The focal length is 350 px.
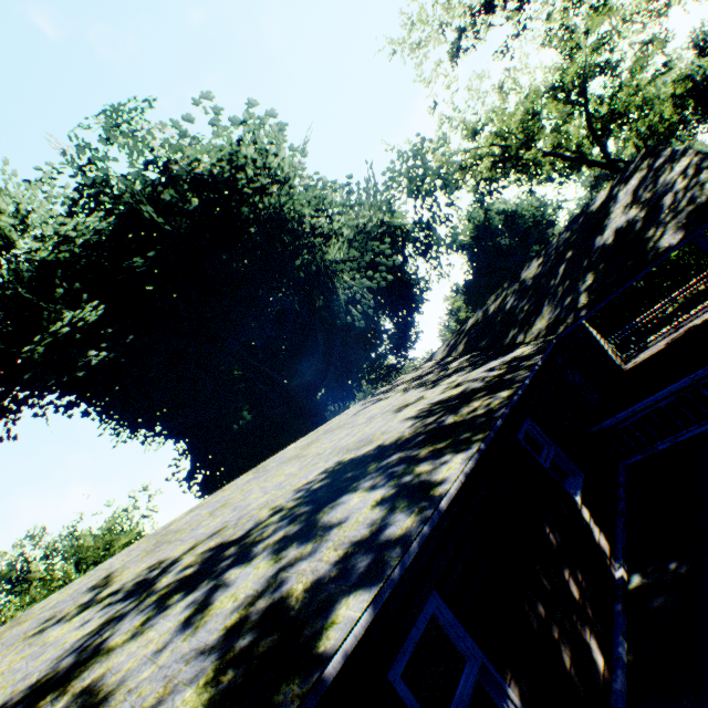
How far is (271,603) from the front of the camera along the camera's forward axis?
9.00 feet

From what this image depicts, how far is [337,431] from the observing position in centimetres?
896

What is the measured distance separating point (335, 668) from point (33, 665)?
3.82 m

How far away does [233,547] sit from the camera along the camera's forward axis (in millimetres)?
4324

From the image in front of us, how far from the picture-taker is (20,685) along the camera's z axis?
3330 mm

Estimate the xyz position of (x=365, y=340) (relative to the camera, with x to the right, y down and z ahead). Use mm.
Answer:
(721, -859, 21984)

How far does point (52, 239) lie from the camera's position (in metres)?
12.6

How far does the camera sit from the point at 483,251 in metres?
74.7

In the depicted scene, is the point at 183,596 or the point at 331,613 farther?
the point at 183,596

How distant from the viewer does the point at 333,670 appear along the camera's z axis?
2021 millimetres

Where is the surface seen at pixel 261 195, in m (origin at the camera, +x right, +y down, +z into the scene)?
(-3.95, -6.79, 15.15)

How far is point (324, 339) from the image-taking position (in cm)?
2023

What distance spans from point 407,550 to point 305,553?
42.5 inches

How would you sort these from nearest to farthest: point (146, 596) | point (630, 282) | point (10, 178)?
point (146, 596), point (630, 282), point (10, 178)

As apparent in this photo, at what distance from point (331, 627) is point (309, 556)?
1064 mm

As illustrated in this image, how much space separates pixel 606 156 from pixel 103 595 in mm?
35842

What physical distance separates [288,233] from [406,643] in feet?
47.8

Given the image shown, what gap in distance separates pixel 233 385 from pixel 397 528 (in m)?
19.5

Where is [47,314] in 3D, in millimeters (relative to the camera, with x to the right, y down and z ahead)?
(-10576, -1353, 12195)

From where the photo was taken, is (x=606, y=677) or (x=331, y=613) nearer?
(x=331, y=613)

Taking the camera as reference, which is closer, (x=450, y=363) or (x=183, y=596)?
(x=183, y=596)

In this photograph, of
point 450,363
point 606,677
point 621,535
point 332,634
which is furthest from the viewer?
point 450,363

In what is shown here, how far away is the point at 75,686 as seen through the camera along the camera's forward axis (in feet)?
9.40
